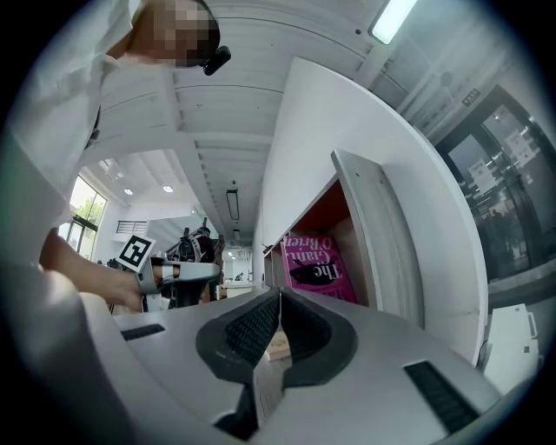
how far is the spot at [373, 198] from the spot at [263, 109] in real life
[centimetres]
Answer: About 176.3 cm
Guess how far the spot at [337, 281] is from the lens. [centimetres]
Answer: About 29.9 cm
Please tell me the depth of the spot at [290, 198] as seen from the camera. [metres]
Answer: About 0.827 m
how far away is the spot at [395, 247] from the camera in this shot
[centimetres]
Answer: About 14.3 cm
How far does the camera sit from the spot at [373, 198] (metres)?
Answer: About 0.166 m
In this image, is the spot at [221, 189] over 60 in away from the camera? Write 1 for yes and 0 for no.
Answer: 1
